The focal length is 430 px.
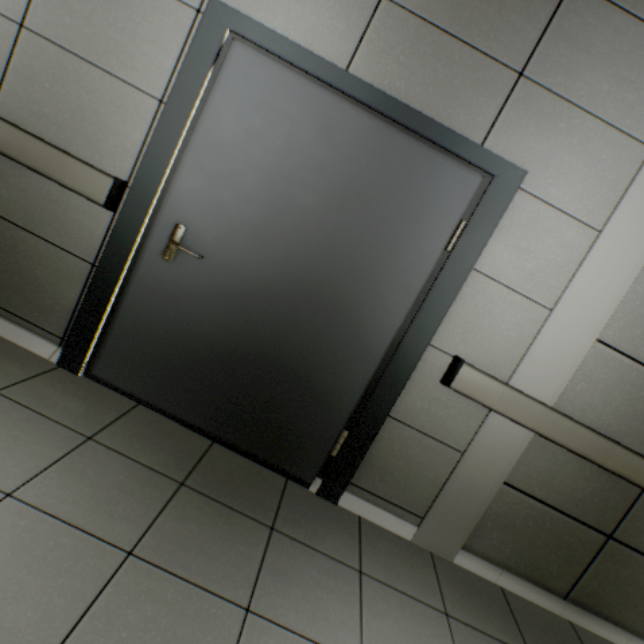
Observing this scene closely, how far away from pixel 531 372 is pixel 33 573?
241cm

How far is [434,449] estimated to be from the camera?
2550 mm

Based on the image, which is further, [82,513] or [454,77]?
[454,77]

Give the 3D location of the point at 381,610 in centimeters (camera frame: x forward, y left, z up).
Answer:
(199, -28, -135)

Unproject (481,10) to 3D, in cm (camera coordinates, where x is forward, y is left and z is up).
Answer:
(216, -82, 158)

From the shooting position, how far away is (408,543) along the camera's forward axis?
2.60 metres

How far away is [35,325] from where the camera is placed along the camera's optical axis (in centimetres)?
263

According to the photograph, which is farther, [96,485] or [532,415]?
[532,415]

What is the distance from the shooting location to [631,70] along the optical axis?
215 cm

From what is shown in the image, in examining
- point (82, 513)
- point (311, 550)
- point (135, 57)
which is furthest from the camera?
point (135, 57)

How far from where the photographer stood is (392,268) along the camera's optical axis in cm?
238

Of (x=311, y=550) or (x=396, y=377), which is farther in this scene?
(x=396, y=377)

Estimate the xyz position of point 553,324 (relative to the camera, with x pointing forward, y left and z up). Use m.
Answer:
(2.35, -1.30, -0.01)

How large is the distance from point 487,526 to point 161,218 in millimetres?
2654

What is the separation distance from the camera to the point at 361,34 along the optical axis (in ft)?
7.31

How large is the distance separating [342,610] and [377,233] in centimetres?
183

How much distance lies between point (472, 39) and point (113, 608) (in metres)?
2.90

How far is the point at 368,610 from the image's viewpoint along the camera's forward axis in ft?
6.40

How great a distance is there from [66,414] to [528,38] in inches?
120

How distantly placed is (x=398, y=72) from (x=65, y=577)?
2.61 m

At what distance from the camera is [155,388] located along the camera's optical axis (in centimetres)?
261

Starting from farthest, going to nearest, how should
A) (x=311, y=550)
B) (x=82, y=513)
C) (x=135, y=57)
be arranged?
(x=135, y=57)
(x=311, y=550)
(x=82, y=513)

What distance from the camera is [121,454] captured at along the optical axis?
216 cm
